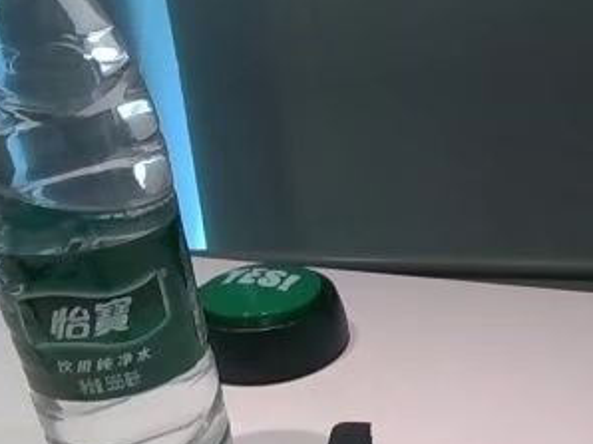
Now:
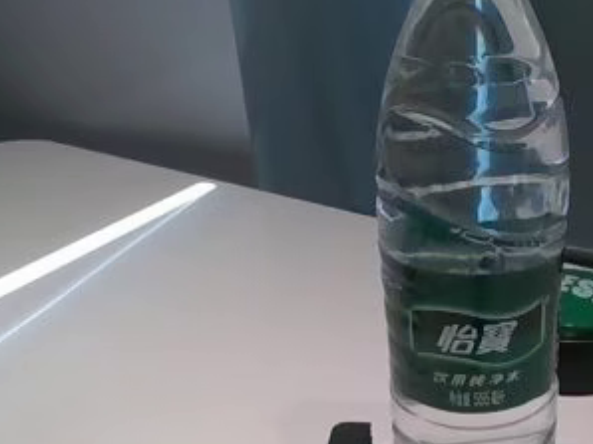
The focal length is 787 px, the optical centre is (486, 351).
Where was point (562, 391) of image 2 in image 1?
[261, 381]
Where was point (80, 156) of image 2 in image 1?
out of view
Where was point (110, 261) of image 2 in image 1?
out of view
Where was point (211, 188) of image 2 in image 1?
out of view
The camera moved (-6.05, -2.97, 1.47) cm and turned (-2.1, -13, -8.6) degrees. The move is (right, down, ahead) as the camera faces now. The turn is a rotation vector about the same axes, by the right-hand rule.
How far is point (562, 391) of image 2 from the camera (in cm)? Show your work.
In image 1: (261, 381)
Lens distortion: small
With the camera's turn undone = (261, 381) rotated by (2.1, 13, 8.6) degrees = (445, 332)
Parallax in x = 445 − 562 = -117 px
Pixels from centre = 445 − 486 = -41 px
Depth = (focal length × move right − pixels from centre × move ahead) ÷ parallax = (787 × (-6.05) − (-41) × 1.47) ÷ (-117) = (-4761.35 − (-60.27)) ÷ (-117) = -4701.08 ÷ (-117) = 40.2 cm
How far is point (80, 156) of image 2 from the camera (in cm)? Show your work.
In image 1: out of view, so can't triangulate
Depth by eye ≈ 69.7 cm
